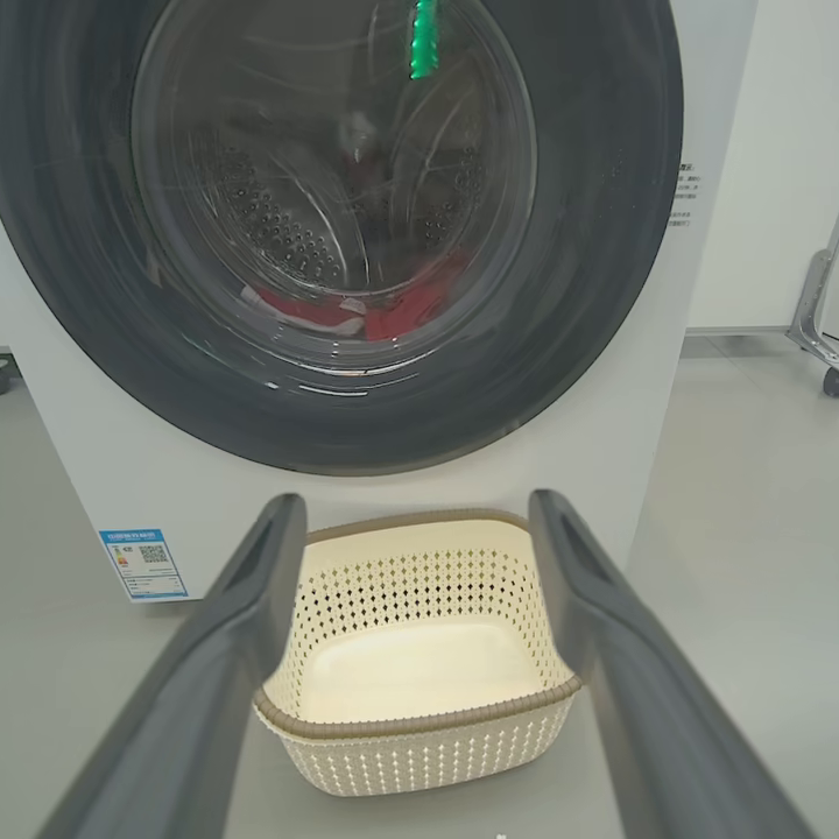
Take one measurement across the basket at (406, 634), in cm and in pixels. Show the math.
Physical span ≈ 22.5 cm
Edge pixels: (385, 520), (434, 787)
Apparent span = sqrt((434 - 385)^2 + (787 - 520)^2) = 271 px
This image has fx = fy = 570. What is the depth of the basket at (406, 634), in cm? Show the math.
Depth = focal length * physical span / apparent span = 570 * 22.5 / 271 = 47.3 cm
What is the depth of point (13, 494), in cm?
78.4
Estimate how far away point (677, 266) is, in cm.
43.5
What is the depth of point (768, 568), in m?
0.655
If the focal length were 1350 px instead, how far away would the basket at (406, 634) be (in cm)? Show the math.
Depth = focal length * physical span / apparent span = 1350 * 22.5 / 271 = 112.1 cm
